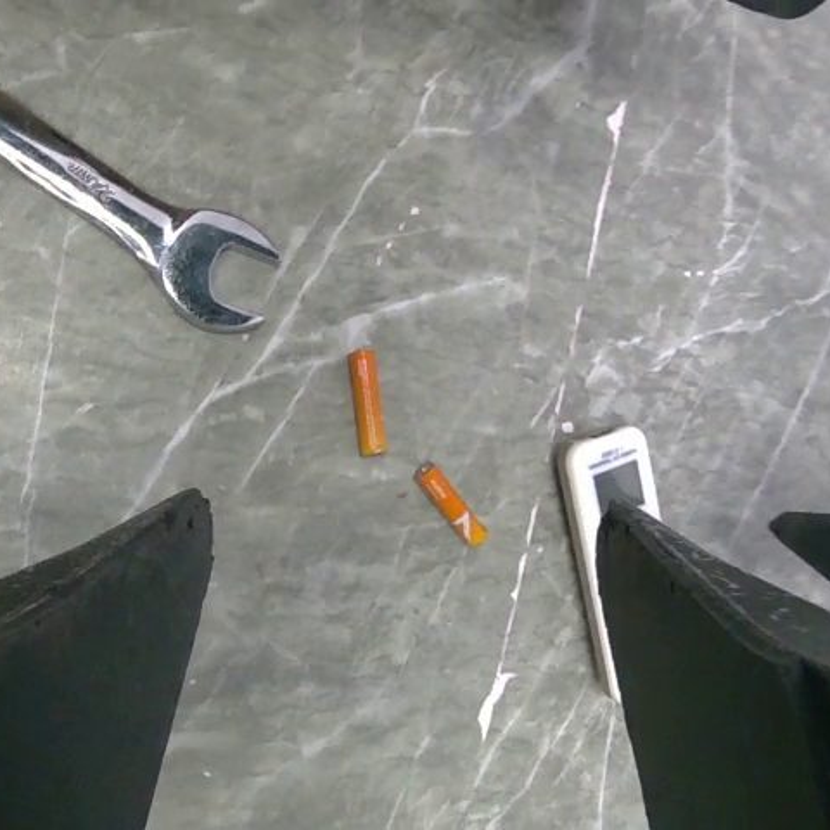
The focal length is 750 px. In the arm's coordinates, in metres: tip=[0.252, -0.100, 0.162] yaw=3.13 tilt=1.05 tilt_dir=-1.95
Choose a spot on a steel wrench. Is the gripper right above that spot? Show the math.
Steel wrench: pixel (173, 237)
Spot straight below the gripper: (199, 482)
Gap right in the image ≈ -0.015 m
Gap up in the image ≈ 0.088 m
Image right, in the arm's axes = (cos(yaw), sin(yaw)) = (cos(3.13), sin(3.13)) = (-1.000, 0.012)
Image up, in the arm's axes = (-sin(yaw), cos(yaw)) = (-0.012, -1.000)
Move = gap right × image right + gap up × image up = -0.015 × (-1.000, 0.012) + 0.088 × (-0.012, -1.000) = (0.014, -0.088) m
Target = tip + move = (0.252, -0.100) + (0.014, -0.088) = (0.266, -0.188) m
Distance to move = √(0.014² + (-0.088)²) = 0.089 m
Lined up (within 0.02 m)? 0.089 ≥ 0.02, so no
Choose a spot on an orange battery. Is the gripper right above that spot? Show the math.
Orange battery: pixel (433, 483)
Spot straight below the gripper: (199, 482)
Gap right in the image ≈ 0.096 m
Gap up in the image ≈ 0.000 m
Image right, in the arm's axes = (cos(yaw), sin(yaw)) = (cos(3.13), sin(3.13)) = (-1.000, 0.012)
Image up, in the arm's axes = (-sin(yaw), cos(yaw)) = (-0.012, -1.000)
Move = gap right × image right + gap up × image up = 0.096 × (-1.000, 0.012) + 0.000 × (-0.012, -1.000) = (-0.096, 0.001) m
Target = tip + move = (0.252, -0.100) + (-0.096, 0.001) = (0.156, -0.099) m
Distance to move = √((-0.096)² + 0.001²) = 0.096 m
Lined up (within 0.02 m)? 0.096 ≥ 0.02, so no
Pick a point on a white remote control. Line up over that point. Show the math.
White remote control: pixel (606, 474)
Spot straight below the gripper: (199, 482)
Gap right in the image ≈ 0.182 m
Gap up in the image ≈ 0.004 m
Image right, in the arm's axes = (cos(yaw), sin(yaw)) = (cos(3.13), sin(3.13)) = (-1.000, 0.012)
Image up, in the arm's axes = (-sin(yaw), cos(yaw)) = (-0.012, -1.000)
Move = gap right × image right + gap up × image up = 0.182 × (-1.000, 0.012) + 0.004 × (-0.012, -1.000) = (-0.182, -0.002) m
Target = tip + move = (0.252, -0.100) + (-0.182, -0.002) = (0.070, -0.102) m
Distance to move = √((-0.182)² + (-0.002)²) = 0.182 m
Lined up before moving (within 0.02 m)? 0.182 ≥ 0.02, so no
